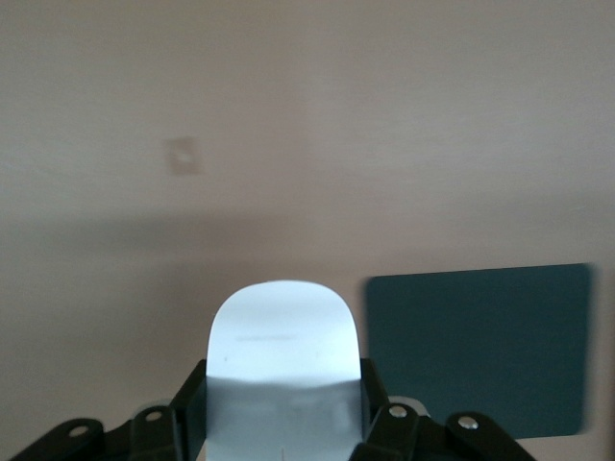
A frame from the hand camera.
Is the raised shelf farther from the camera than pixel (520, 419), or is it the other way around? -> no raised shelf visible
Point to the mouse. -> (284, 326)
